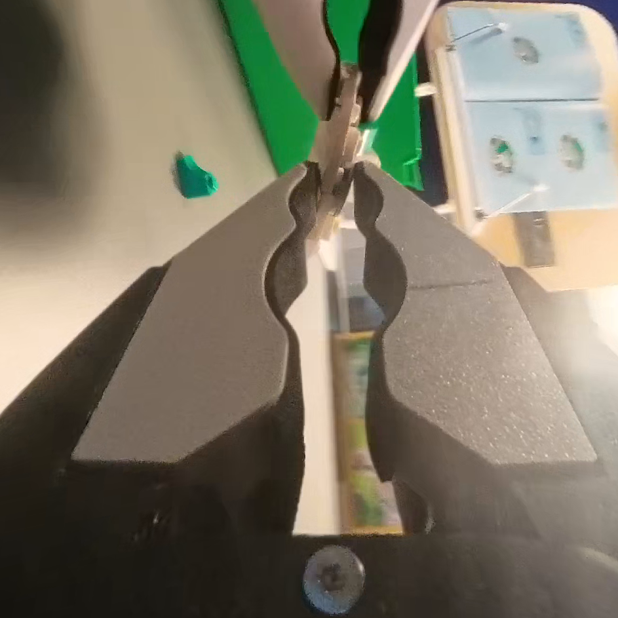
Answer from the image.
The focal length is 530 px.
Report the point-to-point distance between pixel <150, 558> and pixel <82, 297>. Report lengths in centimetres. 9.1cm
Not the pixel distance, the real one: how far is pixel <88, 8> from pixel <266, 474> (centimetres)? 13.4cm
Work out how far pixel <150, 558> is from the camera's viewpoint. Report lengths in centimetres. 5.8cm
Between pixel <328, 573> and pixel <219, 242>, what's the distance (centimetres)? 6.3cm
